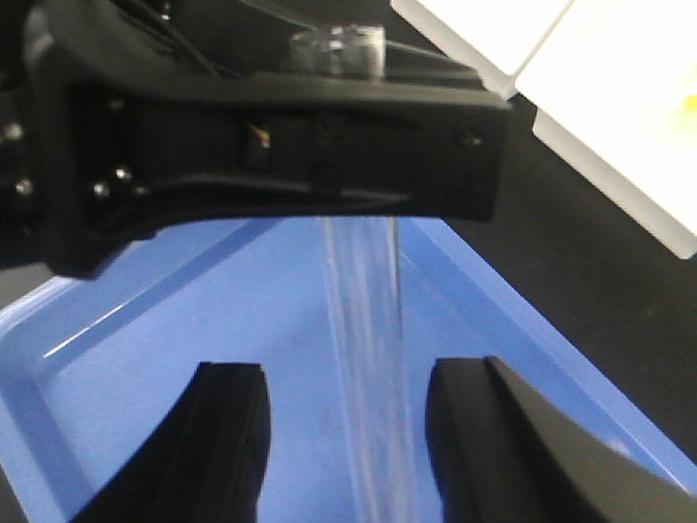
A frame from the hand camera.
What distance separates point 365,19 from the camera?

47.9cm.

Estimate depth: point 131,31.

9.7cm.

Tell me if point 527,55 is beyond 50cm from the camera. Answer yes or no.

No.

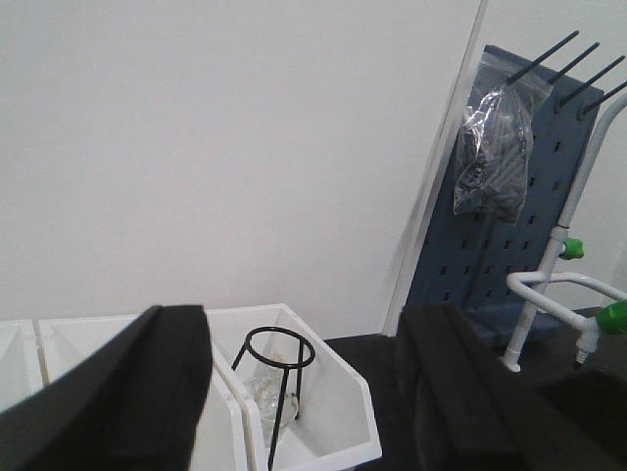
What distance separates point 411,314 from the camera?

12.0cm.

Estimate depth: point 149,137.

57.6cm.

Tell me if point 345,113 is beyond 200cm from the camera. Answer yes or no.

No.

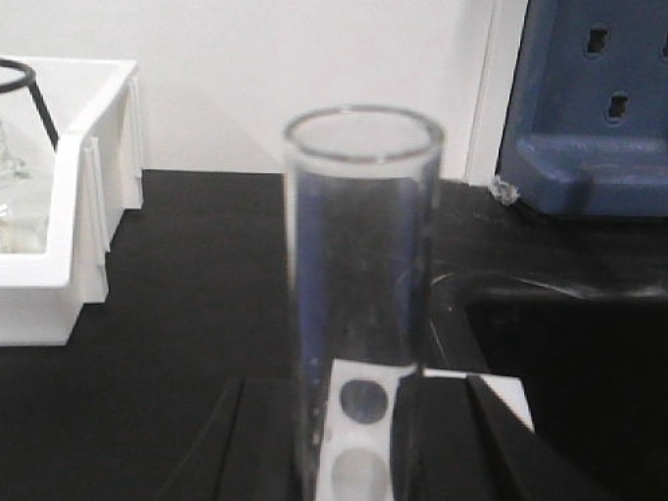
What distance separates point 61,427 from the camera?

32.6cm.

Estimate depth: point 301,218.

8.5cm.

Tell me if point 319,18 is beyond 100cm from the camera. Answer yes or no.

No.

